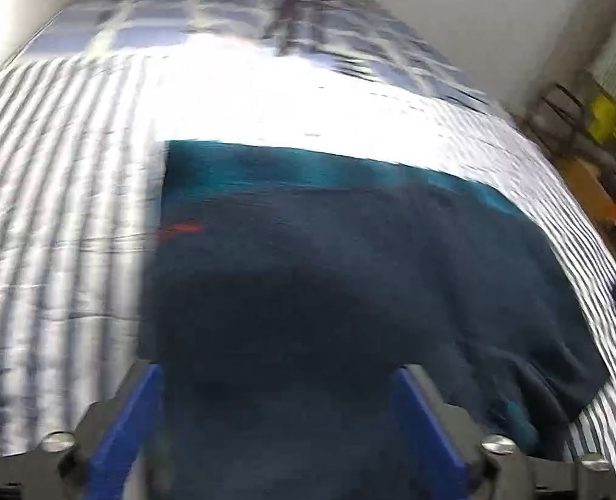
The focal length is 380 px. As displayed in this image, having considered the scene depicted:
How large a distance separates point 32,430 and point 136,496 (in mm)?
78

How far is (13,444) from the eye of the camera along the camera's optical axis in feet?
0.48

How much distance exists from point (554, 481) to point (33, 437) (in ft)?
0.82

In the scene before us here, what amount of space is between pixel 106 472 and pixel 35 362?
185mm

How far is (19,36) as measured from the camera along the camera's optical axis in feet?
1.34

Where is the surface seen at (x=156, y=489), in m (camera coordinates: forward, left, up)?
(0.157, 0.079, -0.129)

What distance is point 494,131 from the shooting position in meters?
0.67

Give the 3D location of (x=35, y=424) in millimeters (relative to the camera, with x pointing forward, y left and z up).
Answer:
(162, 163, -105)

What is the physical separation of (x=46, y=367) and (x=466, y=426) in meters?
0.24

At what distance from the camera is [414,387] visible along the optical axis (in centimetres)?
9.9

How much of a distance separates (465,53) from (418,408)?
220.5 cm

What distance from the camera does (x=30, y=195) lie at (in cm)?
26.5

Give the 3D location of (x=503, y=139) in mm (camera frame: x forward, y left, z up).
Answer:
(666, -405, 229)

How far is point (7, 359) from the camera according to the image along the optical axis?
0.18m

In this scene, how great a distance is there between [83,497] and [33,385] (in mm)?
183

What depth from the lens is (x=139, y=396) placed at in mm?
89

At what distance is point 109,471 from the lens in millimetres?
62

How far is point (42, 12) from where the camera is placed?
466 mm
